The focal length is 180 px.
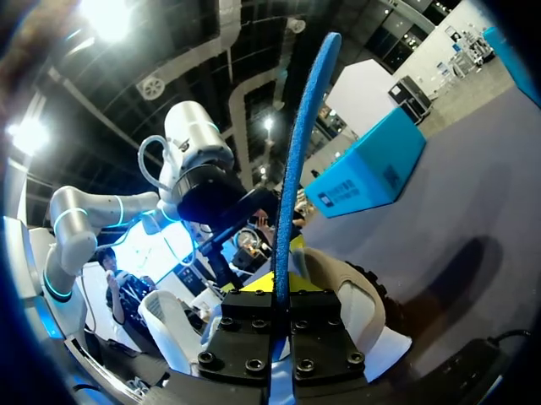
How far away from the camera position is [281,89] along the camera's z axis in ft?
19.993

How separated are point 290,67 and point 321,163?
14.213ft

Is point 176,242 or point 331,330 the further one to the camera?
point 176,242

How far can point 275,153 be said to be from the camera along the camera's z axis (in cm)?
777.9

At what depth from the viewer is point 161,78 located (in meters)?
3.320

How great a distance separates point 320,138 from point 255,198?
7.786 metres

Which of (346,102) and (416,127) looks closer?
(416,127)

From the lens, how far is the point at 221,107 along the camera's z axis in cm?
548.6

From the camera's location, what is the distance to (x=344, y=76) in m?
4.392

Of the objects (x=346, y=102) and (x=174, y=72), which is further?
(x=346, y=102)

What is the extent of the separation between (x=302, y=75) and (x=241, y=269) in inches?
288.56

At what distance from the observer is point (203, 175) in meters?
0.168

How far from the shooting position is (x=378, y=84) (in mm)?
3958

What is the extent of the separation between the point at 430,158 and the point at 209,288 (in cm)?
459.6

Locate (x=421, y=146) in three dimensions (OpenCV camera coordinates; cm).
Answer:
(40.1, -17.7, 37.5)

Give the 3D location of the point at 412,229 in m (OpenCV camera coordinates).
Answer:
(0.191, 0.032, 0.208)

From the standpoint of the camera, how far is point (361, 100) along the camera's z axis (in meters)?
4.576
